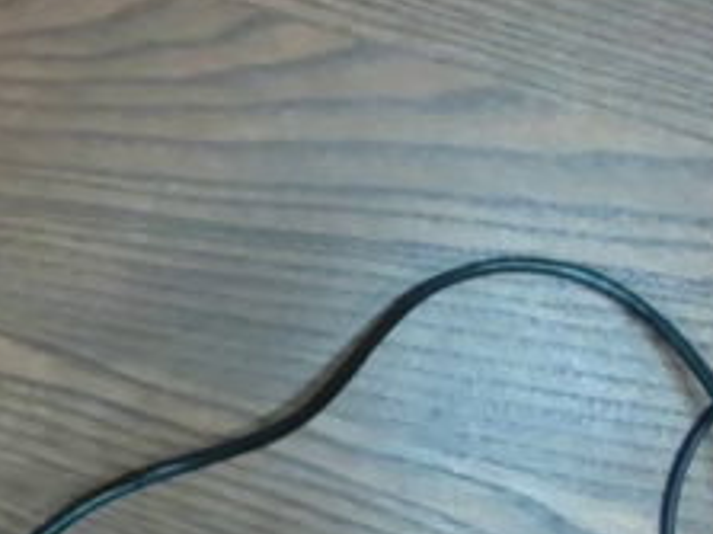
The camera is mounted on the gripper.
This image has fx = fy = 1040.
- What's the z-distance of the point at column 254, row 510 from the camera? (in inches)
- 12.6in
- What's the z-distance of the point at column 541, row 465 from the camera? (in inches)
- 12.9in
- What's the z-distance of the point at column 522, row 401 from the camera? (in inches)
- 13.0in
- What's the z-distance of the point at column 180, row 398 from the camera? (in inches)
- 12.8in
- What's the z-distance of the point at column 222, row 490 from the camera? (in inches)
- 12.6in
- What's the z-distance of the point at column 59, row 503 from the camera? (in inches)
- 12.5in
